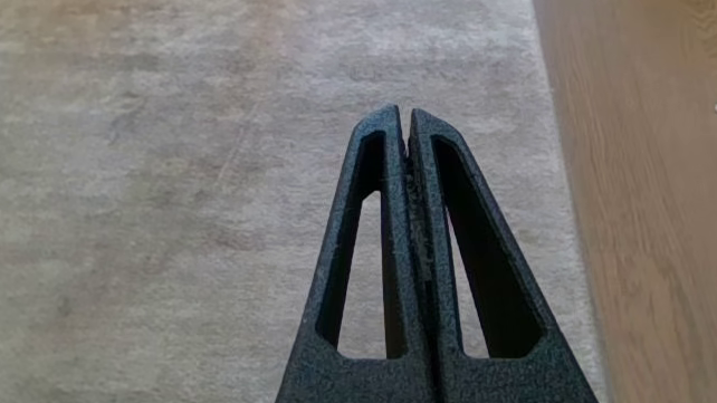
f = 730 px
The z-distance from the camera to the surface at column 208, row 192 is 96.0 centimetres.
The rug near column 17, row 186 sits 95.7 centimetres from the camera.
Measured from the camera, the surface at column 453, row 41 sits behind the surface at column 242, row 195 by 20.5 centimetres.
